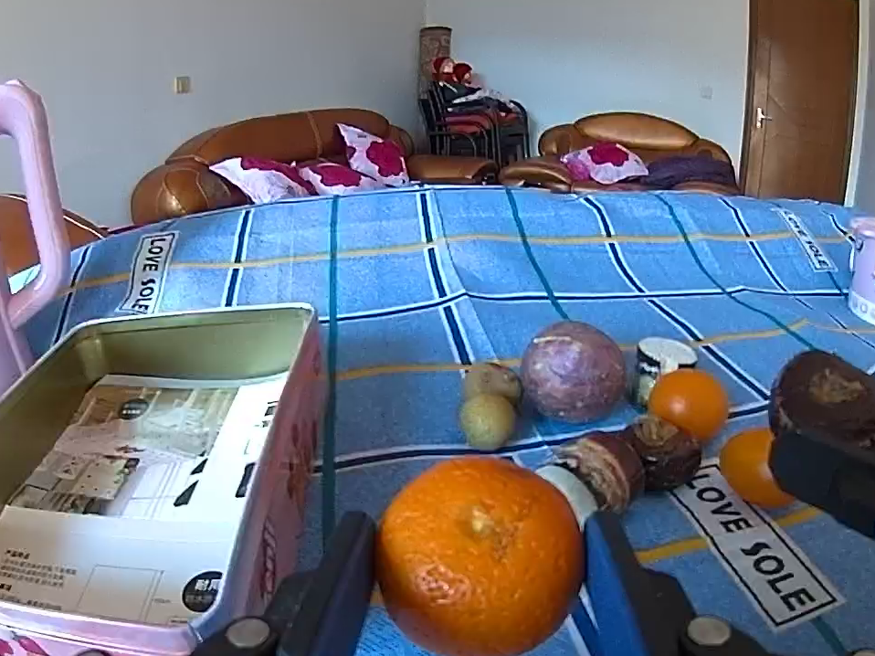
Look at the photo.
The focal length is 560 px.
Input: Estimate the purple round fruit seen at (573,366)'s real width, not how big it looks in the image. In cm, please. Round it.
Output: 5 centimetres.
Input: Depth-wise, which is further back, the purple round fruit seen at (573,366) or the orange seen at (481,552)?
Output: The purple round fruit.
